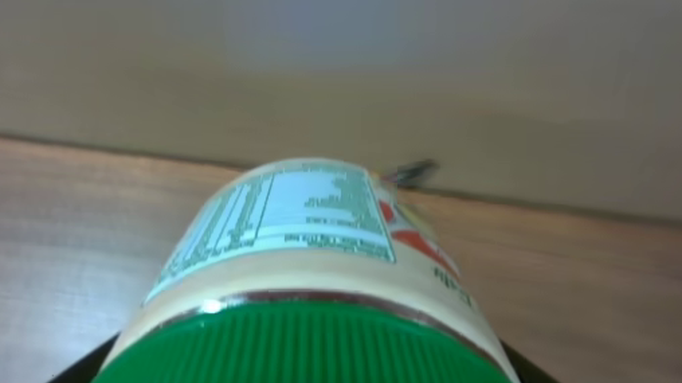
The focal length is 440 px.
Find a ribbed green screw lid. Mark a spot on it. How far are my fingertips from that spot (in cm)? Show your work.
Where the fingertips would meet: pixel (306, 346), depth ≈ 9.5 cm
Ribbed green screw lid: pixel (277, 364), depth ≈ 5.3 cm
Forward = object depth - fingertip depth = 5.3 - 9.5 = -4.2 cm
Right of the fingertips ≈ -0.3 cm
Down from the fingertips ≈ -1.3 cm
Total distance = √(forward² + right² + down²) = √((-4.2)² + (-0.3)² + (-1.3)²) = 4.4 cm
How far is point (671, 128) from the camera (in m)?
0.247
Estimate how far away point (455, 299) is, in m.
0.073
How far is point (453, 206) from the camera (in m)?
0.362
